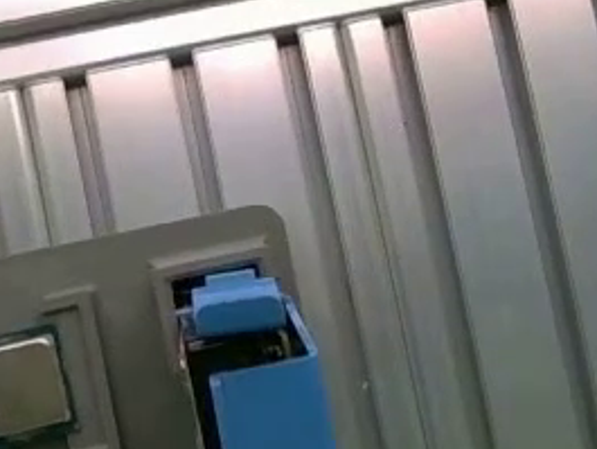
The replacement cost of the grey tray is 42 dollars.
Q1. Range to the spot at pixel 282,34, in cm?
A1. 32.7 cm

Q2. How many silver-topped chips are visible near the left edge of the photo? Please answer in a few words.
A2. One chip.

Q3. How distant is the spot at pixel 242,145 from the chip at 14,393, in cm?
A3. 11.7 cm

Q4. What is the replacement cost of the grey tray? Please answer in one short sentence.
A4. The replacement cost of the grey tray is 42 dollars.

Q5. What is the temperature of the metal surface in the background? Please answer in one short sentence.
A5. The temperature of the metal surface cannot be determined from the photo.

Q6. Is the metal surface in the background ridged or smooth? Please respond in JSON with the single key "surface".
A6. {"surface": "ridged"}

